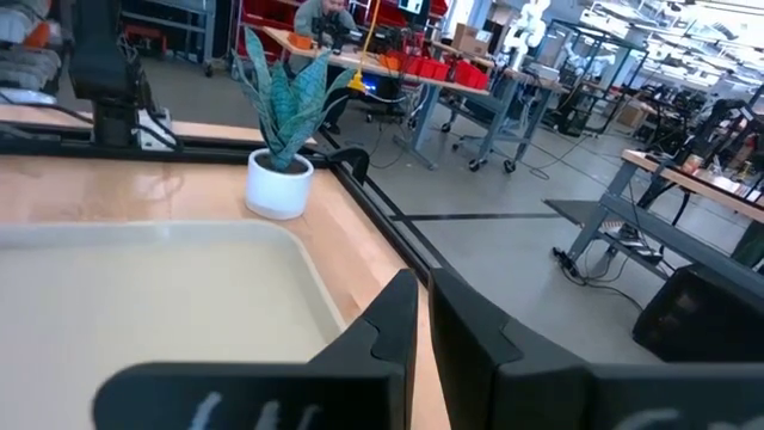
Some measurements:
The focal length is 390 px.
Distance from the end of the fingers to the beige tray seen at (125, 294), please.
Something like 377 mm.

What's the approach distance from the fingertips to the plant?
The plant is 426 mm ahead.

What move in the plane perpendicular to the gripper's axis makes the tool tip face the plant head-on?
Correction is 137 mm left and 19 mm up.

